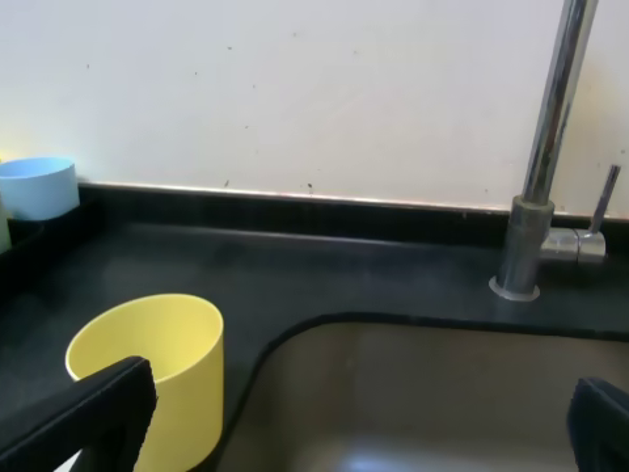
In the camera's view, which direction should the gripper travel to get farther from the yellow cup located at (163, 328), right or left? right
After a vertical flip (top swapped with bottom), which half of the image would the yellow cup located at (163, 328) be in, left or right? left
